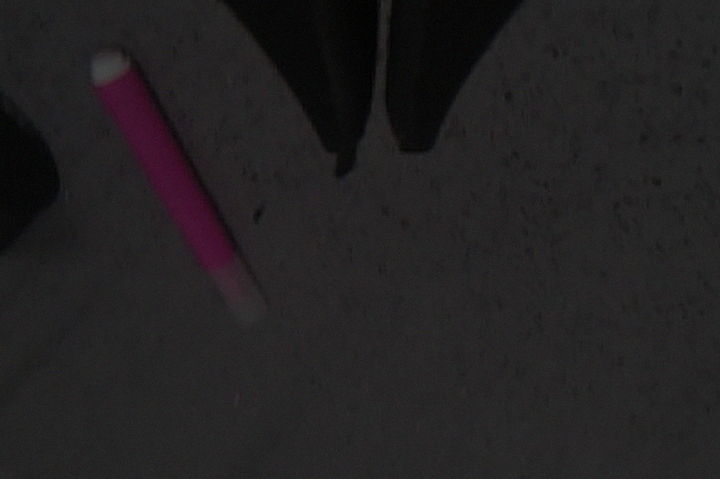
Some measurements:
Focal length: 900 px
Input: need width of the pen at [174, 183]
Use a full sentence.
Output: The true width of the pen at [174, 183] is 0.017 metres.
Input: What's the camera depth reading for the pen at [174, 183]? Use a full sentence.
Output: The pen at [174, 183] is at a depth of 0.340 metres.
